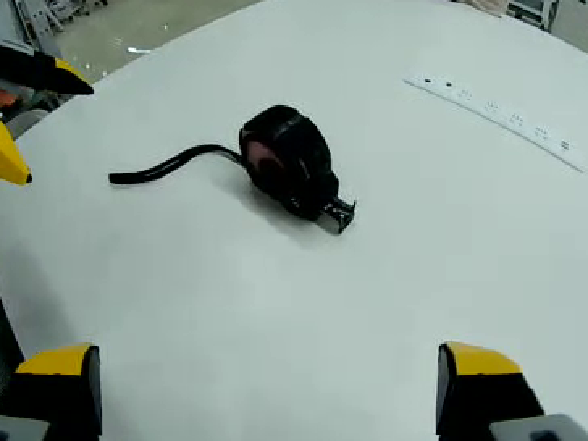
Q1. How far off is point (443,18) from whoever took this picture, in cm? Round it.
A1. 63 cm

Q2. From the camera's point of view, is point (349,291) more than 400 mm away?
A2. no

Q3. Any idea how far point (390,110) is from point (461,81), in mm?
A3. 162 mm

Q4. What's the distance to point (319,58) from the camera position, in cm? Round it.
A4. 50 cm

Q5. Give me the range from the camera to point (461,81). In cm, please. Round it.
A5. 45 cm

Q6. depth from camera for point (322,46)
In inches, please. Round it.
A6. 21 in

